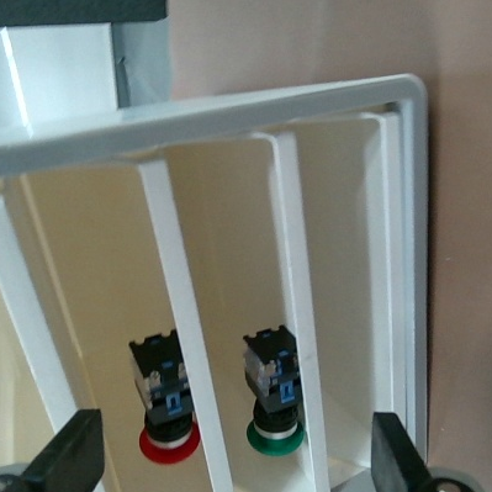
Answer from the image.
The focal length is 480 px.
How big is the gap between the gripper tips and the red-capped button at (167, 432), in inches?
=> around 5.3 inches
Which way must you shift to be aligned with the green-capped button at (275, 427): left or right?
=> right
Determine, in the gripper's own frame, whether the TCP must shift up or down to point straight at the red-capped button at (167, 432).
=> down
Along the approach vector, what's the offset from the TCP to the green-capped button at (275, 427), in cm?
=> around 13.2 centimeters
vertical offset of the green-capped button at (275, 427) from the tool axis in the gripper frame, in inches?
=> down 2.2 inches
